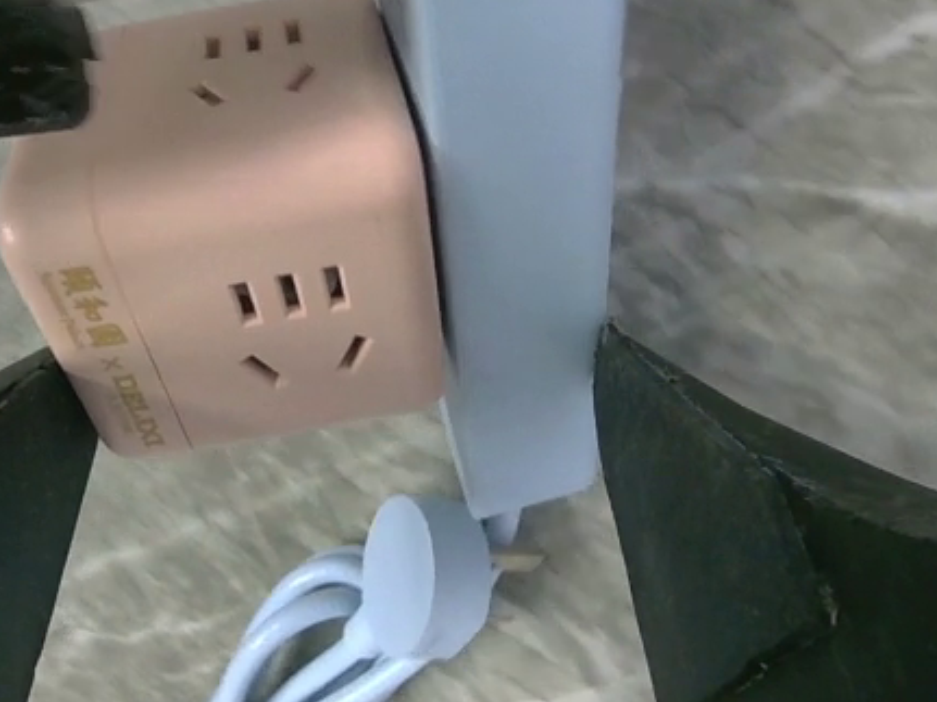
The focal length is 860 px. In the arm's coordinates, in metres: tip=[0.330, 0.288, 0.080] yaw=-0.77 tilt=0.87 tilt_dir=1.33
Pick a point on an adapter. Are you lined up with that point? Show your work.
Adapter: at (216, 248)
Spot straight below the gripper: (344, 351)
Error right in the image ≈ 0.007 m (measured parallel to the ground, though from here the point appears left of the landing spot)
Error up in the image ≈ 0.024 m
Image right, in the arm's axes = (cos(yaw), sin(yaw)) = (cos(-0.77), sin(-0.77)) = (0.718, -0.696)
Image up, in the arm's axes = (-sin(yaw), cos(yaw)) = (0.696, 0.718)
Move = error right · image right + error up · image up = 0.007 · (0.718, -0.696) + 0.024 · (0.696, 0.718) = (0.022, 0.012) m
Goal = tip + move = (0.330, 0.288) + (0.022, 0.012) = (0.352, 0.300) m
Length of the move = √(0.022² + 0.012²) = 0.025 m
Lined up (within 0.02 m)? 0.025 ≥ 0.02, so no
